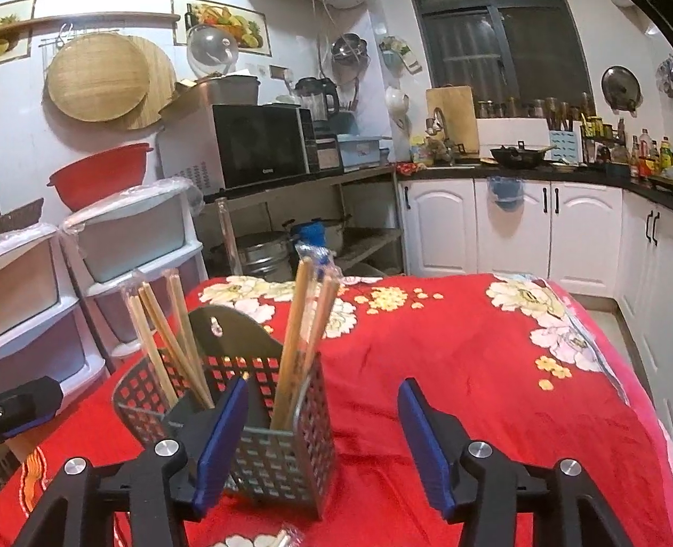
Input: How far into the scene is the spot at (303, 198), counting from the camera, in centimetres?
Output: 169.3
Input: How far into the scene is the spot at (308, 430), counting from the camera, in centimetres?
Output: 20.3
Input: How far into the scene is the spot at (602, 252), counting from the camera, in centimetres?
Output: 125.6
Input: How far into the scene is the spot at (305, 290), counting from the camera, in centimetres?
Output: 20.9
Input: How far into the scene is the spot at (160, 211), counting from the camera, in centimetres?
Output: 70.9
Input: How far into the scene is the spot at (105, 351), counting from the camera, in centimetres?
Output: 63.3
